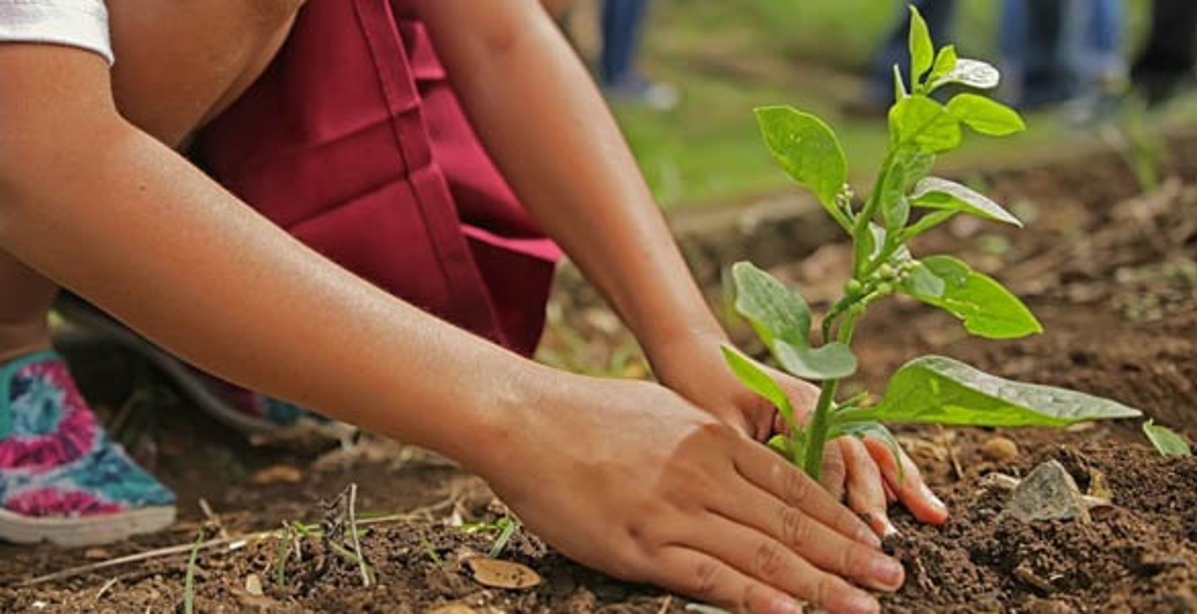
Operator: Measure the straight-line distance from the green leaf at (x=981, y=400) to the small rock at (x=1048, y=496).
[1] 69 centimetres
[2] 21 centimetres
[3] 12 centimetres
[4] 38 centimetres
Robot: 3
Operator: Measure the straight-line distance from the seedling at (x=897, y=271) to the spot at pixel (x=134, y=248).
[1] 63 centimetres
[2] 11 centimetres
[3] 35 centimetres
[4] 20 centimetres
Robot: 3
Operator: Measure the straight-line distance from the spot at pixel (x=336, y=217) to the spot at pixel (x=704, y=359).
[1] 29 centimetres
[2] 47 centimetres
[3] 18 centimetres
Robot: 1
